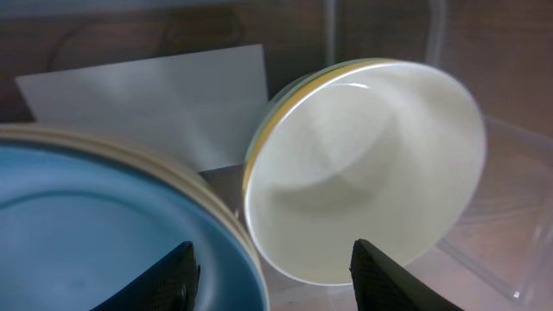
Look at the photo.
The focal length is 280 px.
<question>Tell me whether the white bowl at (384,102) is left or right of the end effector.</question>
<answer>Right</answer>
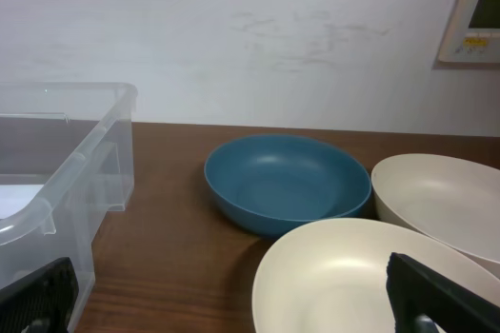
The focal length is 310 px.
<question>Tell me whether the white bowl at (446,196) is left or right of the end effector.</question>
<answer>Right</answer>
